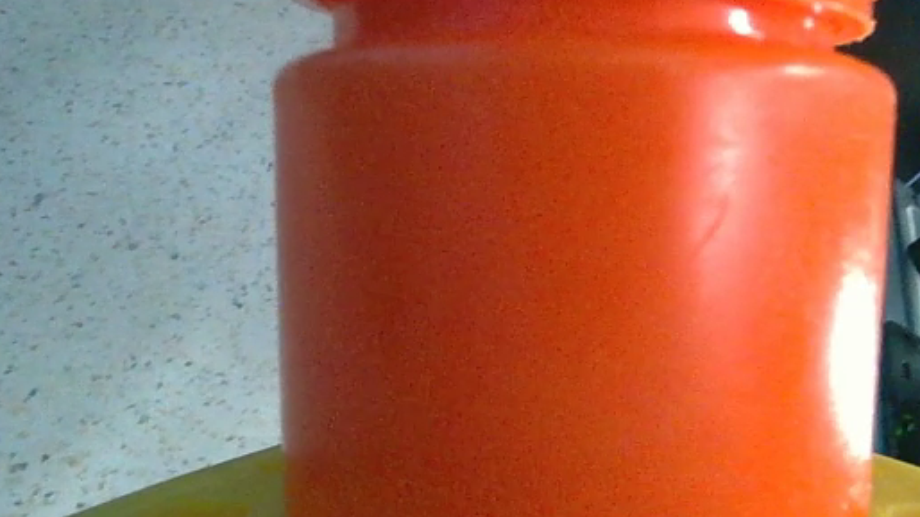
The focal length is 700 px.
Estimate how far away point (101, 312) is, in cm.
28.8
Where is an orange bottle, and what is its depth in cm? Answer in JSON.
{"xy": [586, 152], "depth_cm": 4.7}
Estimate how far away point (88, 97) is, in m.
0.35
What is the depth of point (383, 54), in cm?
5.1
